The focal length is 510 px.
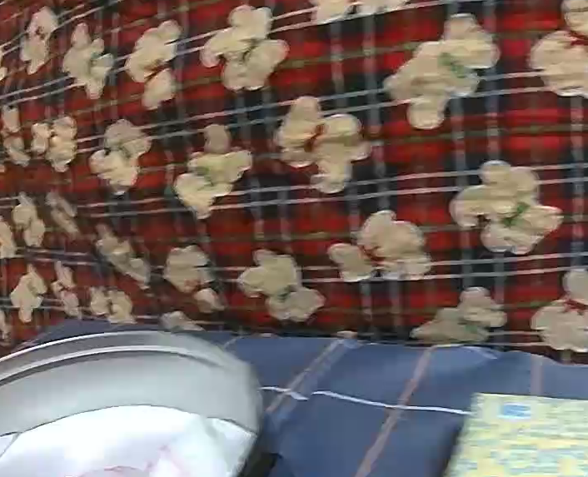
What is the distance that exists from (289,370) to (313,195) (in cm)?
13.9

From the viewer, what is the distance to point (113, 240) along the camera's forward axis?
0.525 meters

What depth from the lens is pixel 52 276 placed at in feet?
2.057

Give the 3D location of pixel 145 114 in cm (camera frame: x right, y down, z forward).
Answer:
(-14.1, -11.5, 45.0)

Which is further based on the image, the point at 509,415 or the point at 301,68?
the point at 301,68

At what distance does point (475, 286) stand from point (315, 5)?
0.825 feet

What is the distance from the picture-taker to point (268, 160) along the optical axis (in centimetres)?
41.2

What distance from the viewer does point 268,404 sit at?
35.4cm

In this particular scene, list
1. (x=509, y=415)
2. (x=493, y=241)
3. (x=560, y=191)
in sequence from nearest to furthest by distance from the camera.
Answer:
(x=509, y=415) < (x=560, y=191) < (x=493, y=241)

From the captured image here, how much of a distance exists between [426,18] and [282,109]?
127mm

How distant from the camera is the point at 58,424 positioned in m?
0.350

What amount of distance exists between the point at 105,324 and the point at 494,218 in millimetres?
451

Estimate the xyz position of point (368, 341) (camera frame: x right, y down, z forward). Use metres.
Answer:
(0.063, 0.089, 0.431)

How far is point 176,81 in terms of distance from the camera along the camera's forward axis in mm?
427

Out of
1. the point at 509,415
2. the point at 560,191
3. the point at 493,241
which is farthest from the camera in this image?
the point at 493,241

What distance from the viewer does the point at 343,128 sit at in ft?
1.240

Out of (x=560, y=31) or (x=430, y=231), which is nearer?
(x=560, y=31)

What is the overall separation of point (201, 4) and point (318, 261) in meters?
0.244

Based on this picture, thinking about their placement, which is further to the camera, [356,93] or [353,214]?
[353,214]

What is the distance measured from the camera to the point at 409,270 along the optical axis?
0.392 metres

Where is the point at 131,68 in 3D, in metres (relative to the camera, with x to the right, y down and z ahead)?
(-0.159, -0.160, 0.447)

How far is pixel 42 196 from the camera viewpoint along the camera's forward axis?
0.565m

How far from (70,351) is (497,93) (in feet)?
1.174
